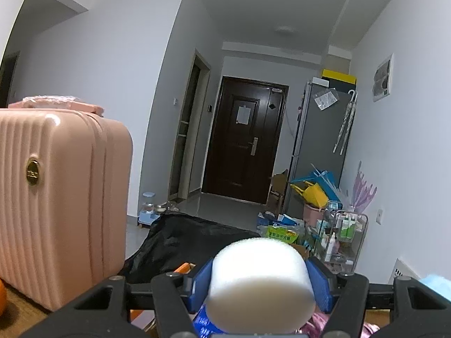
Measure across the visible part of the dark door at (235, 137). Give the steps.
Actual span ~ 120.0 cm
Edge pixels: (211, 133), (277, 145)
Span in pixels = sqrt((277 - 211)**2 + (145 - 133)**2) = 67 px
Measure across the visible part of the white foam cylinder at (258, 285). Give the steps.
Actual span ~ 5.0 cm
Edge pixels: (209, 285), (312, 285)
Span in pixels = 312 - 209 = 103 px
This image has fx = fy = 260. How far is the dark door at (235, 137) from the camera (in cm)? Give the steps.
Distance from the camera = focal length * actual span / span in pixels = 260 * 120.0 / 67 = 465.7 cm
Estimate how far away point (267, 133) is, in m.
4.47
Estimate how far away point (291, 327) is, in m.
0.13
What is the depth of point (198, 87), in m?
3.67
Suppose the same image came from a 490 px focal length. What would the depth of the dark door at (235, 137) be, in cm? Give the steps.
Distance from the camera = focal length * actual span / span in pixels = 490 * 120.0 / 67 = 877.6 cm
